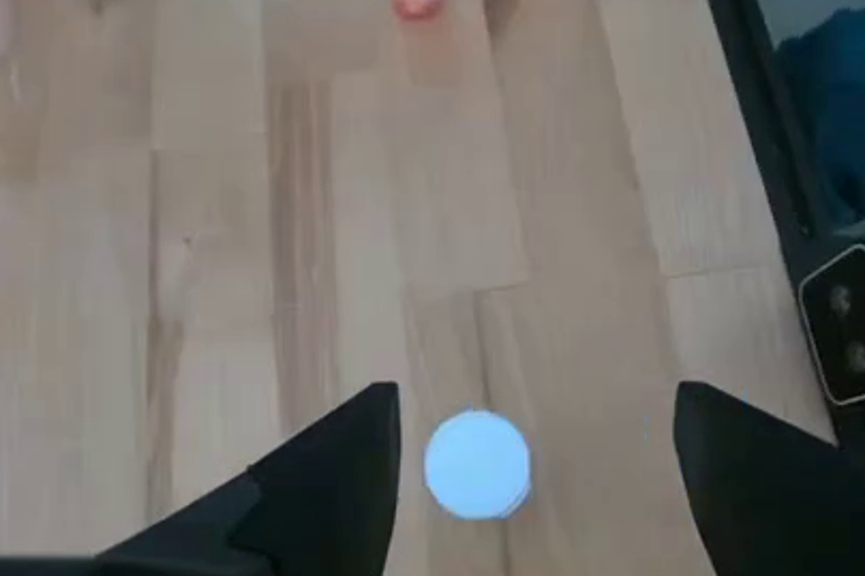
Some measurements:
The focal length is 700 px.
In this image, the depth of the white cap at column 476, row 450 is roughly 16.7 centimetres.
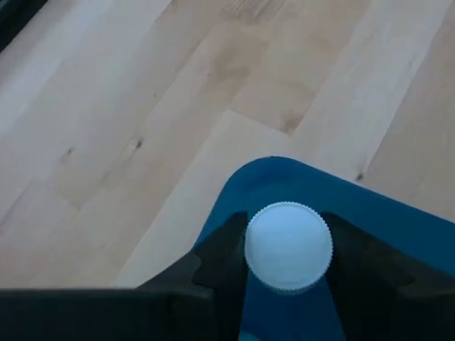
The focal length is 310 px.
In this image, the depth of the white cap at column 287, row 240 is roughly 8.6 centimetres.
